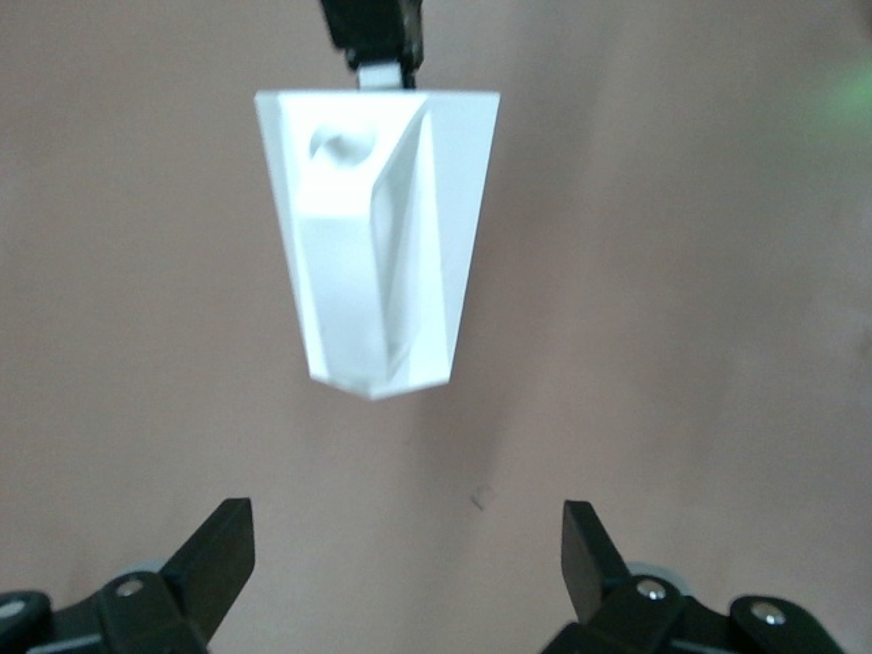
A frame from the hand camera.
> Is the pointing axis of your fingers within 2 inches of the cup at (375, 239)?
No.
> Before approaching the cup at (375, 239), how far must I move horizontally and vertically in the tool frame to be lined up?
Left: 1.8 centimetres; up: 9.7 centimetres.
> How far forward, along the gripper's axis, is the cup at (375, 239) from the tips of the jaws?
7.2 centimetres.
